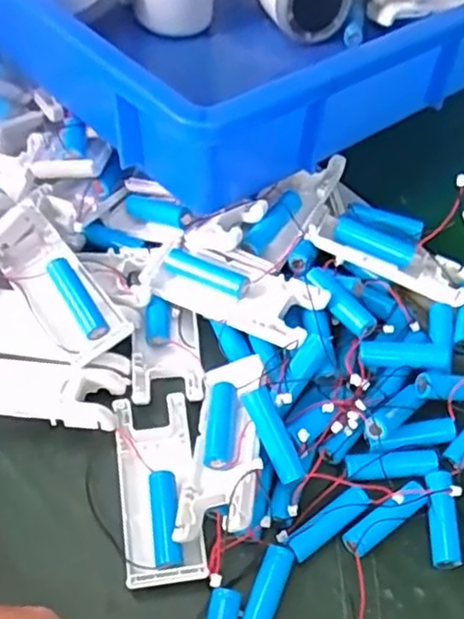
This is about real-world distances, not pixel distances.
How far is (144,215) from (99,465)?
16.9 centimetres

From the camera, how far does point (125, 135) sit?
40.4 centimetres

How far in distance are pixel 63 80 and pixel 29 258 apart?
0.178 m

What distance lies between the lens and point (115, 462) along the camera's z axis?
1.149ft

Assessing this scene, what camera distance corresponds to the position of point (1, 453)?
1.164ft

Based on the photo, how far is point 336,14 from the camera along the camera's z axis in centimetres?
52.7

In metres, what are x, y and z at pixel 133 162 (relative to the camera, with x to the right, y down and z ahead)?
(-0.057, -0.081, 0.419)

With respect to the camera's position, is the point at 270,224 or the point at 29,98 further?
the point at 29,98

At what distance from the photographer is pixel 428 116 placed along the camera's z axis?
0.503 m

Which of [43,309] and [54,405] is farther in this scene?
[43,309]

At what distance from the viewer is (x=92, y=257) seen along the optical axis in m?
0.424

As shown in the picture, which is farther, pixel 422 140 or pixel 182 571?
pixel 422 140

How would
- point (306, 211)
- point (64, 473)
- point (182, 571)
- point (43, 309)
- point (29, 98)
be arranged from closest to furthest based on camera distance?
1. point (182, 571)
2. point (64, 473)
3. point (43, 309)
4. point (306, 211)
5. point (29, 98)

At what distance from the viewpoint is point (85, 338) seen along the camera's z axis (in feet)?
1.241

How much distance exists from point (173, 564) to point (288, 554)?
0.186ft

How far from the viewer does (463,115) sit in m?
0.529

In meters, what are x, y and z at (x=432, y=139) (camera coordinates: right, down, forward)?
(0.151, -0.122, 0.525)

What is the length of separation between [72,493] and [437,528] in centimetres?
18.9

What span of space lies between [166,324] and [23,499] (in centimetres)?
12.9

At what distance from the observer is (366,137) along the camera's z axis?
47.6 centimetres

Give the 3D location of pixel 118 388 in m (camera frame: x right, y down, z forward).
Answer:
(-0.063, 0.046, 0.376)

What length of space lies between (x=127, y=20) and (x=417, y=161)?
0.788 ft

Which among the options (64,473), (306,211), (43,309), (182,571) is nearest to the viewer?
(182,571)
